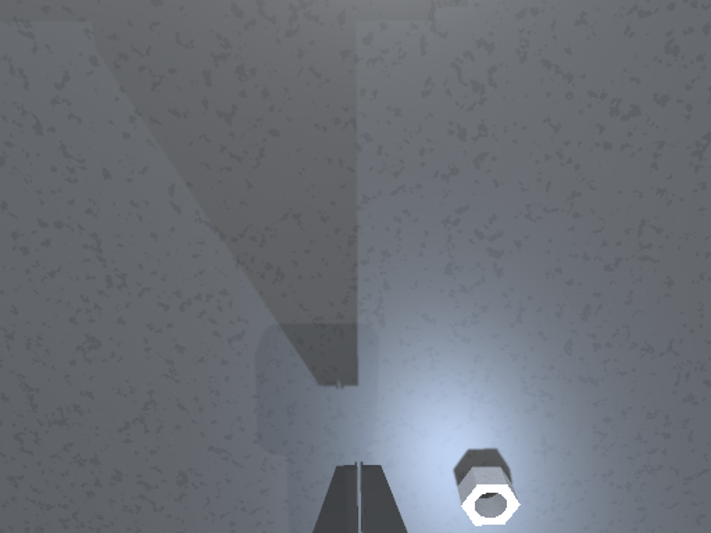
camera range to the nut at <493, 504> ... 17.7 cm
the spot at pixel <313, 110> camera depth ... 13.9 cm
the spot at pixel <77, 110> depth estimate ... 13.9 cm
the spot at pixel <99, 525> depth from viewpoint ... 18.6 cm
camera-to-spot at pixel <463, 290> distance ... 15.5 cm
closest between the spot at pixel <606, 521> and the spot at pixel <418, 111> ... The spot at pixel <418, 111>
